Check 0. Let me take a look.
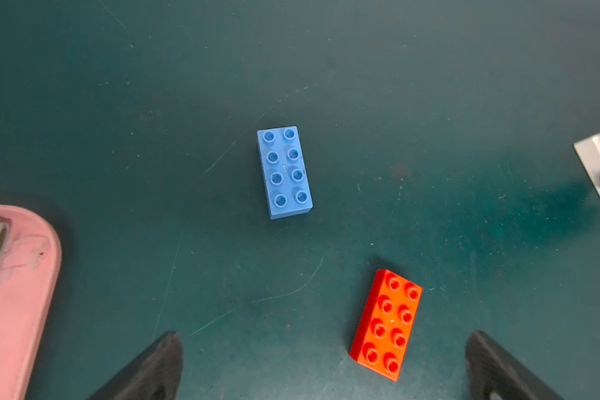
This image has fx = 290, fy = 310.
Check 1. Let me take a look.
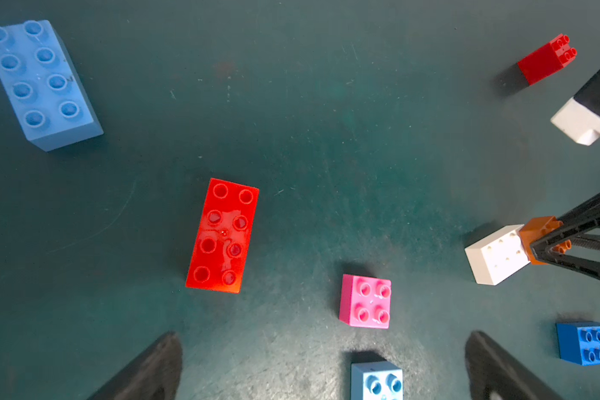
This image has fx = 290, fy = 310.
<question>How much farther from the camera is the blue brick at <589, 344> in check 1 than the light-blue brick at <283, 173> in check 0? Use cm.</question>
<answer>5.7 cm</answer>
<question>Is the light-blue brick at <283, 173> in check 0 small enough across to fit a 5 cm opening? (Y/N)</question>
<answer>Y</answer>
